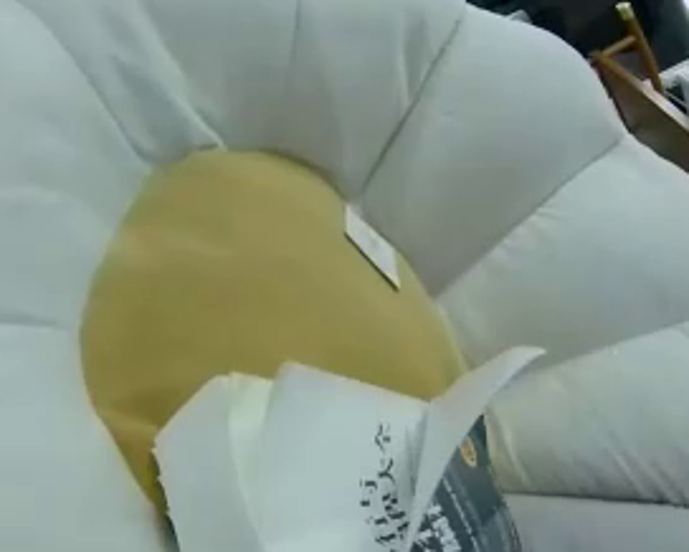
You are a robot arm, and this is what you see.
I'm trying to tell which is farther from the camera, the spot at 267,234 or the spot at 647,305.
the spot at 647,305
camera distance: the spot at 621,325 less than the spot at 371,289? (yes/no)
no
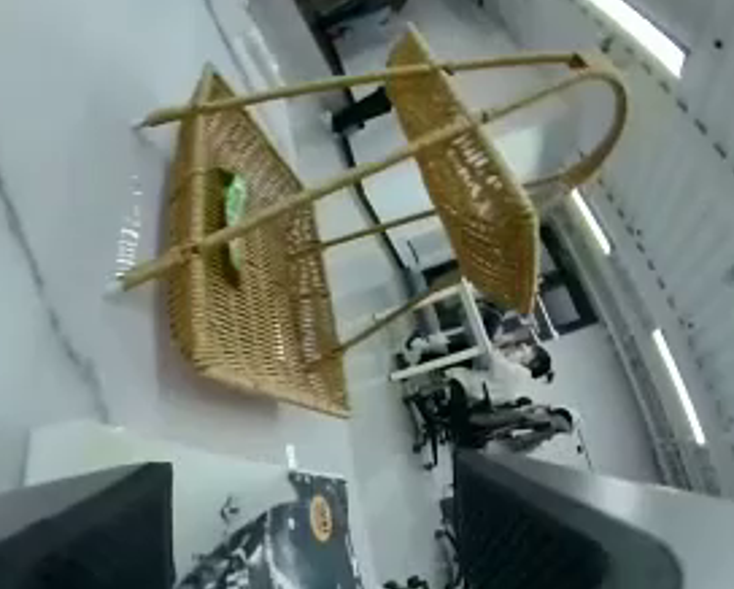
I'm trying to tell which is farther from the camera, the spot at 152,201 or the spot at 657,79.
the spot at 657,79
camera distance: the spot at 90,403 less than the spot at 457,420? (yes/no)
yes
